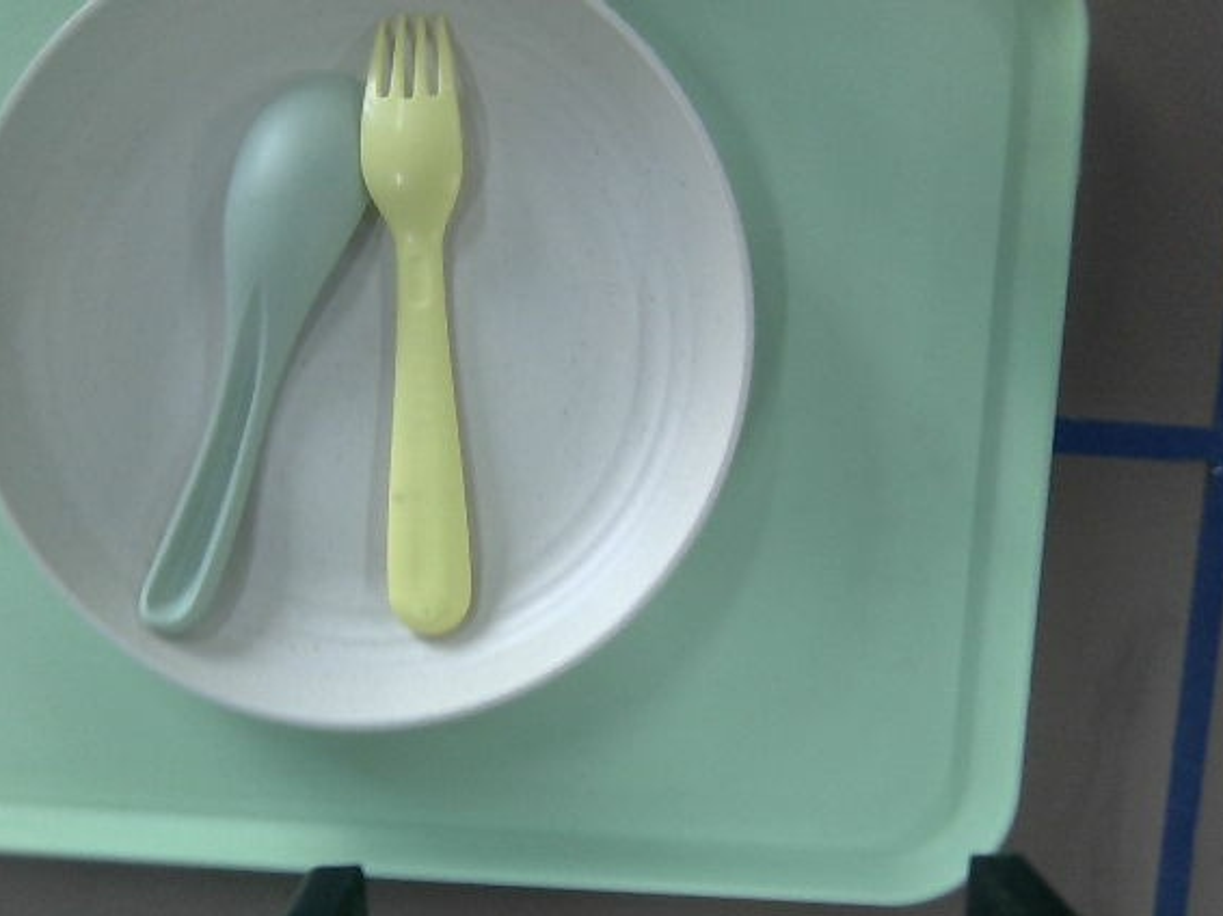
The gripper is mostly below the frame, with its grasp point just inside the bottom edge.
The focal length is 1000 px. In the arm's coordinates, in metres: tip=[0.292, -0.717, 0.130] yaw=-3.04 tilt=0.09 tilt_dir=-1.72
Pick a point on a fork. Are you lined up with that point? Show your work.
Fork: at (411, 117)
Going straight down, the gripper lands at: (623, 722)
Offset right in the picture ≈ -0.051 m
Offset up in the picture ≈ 0.162 m
Picture right, in the arm's axes = (cos(yaw), sin(yaw)) = (cos(-3.04), sin(-3.04)) = (-0.995, -0.101)
Picture up, in the arm's axes = (-sin(yaw), cos(yaw)) = (0.101, -0.995)
Move = offset right · picture right + offset up · picture up = -0.051 · (-0.995, -0.101) + 0.162 · (0.101, -0.995) = (0.067, -0.156) m
Target = tip + move = (0.292, -0.717) + (0.067, -0.156) = (0.359, -0.873) m
Distance to move = √(0.067² + (-0.156)²) = 0.170 m
Lined up (within 0.02 m)? 0.170 ≥ 0.02, so no
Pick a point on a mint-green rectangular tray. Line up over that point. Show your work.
Mint-green rectangular tray: at (800, 733)
Going straight down, the gripper lands at: (623, 722)
Offset right in the picture ≈ 0.050 m
Offset up in the picture ≈ -0.004 m
Picture right, in the arm's axes = (cos(yaw), sin(yaw)) = (cos(-3.04), sin(-3.04)) = (-0.995, -0.101)
Picture up, in the arm's axes = (-sin(yaw), cos(yaw)) = (0.101, -0.995)
Move = offset right · picture right + offset up · picture up = 0.050 · (-0.995, -0.101) + (-0.004) · (0.101, -0.995) = (-0.050, -0.001) m
Target = tip + move = (0.292, -0.717) + (-0.050, -0.001) = (0.242, -0.718) m
Distance to move = √((-0.050)² + (-0.001)²) = 0.050 m
Lined up before the move (within 0.02 m)? 0.050 ≥ 0.02, so no
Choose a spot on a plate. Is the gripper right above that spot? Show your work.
Plate: at (603, 307)
Going straight down, the gripper lands at: (623, 722)
Offset right in the picture ≈ -0.002 m
Offset up in the picture ≈ 0.115 m
Picture right, in the arm's axes = (cos(yaw), sin(yaw)) = (cos(-3.04), sin(-3.04)) = (-0.995, -0.101)
Picture up, in the arm's axes = (-sin(yaw), cos(yaw)) = (0.101, -0.995)
Move = offset right · picture right + offset up · picture up = -0.002 · (-0.995, -0.101) + 0.115 · (0.101, -0.995) = (0.014, -0.114) m
Target = tip + move = (0.292, -0.717) + (0.014, -0.114) = (0.306, -0.831) m
Distance to move = √(0.014² + (-0.114)²) = 0.115 m
Lined up (within 0.02 m)? 0.115 ≥ 0.02, so no
